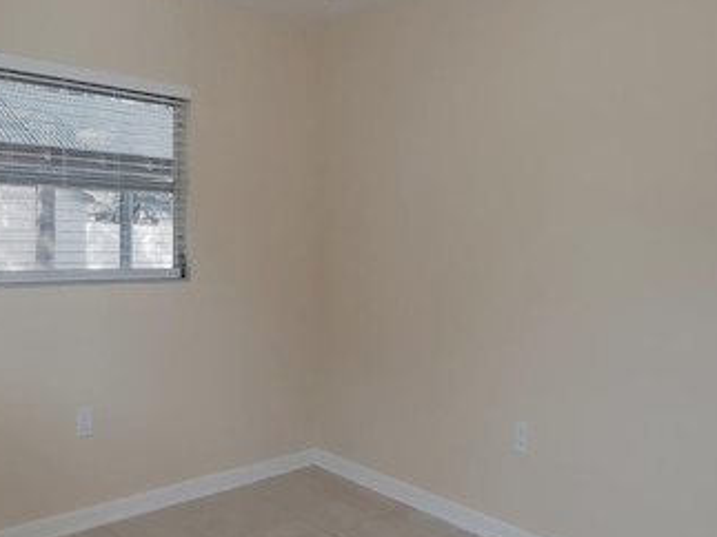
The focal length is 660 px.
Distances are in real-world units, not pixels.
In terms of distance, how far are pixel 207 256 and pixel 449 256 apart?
49.2 inches

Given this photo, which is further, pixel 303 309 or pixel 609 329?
pixel 303 309

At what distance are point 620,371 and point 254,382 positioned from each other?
1.96m

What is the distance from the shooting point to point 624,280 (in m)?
2.47

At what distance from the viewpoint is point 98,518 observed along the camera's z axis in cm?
309

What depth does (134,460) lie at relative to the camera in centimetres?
321

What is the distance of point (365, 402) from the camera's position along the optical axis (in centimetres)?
363

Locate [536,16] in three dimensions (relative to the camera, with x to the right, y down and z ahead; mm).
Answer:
(746, -1060, 2705)

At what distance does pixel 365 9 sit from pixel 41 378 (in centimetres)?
242

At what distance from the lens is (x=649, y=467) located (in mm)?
2439

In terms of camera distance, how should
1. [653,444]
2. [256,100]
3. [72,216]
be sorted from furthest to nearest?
1. [256,100]
2. [72,216]
3. [653,444]

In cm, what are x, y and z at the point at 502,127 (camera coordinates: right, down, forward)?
(63, -62, 286)

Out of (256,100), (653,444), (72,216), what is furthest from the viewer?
(256,100)

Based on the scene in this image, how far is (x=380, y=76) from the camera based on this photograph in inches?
136

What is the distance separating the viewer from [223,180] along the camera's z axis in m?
3.47

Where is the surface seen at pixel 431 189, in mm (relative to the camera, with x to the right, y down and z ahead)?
(359, -390, 3198)

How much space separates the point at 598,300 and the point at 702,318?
382mm

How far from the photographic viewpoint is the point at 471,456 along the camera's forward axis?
121 inches

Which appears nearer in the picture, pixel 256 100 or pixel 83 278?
pixel 83 278

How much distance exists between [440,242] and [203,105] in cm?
141

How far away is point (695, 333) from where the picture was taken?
230 cm

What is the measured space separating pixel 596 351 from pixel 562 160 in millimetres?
766

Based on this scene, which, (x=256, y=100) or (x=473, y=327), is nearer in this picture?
(x=473, y=327)
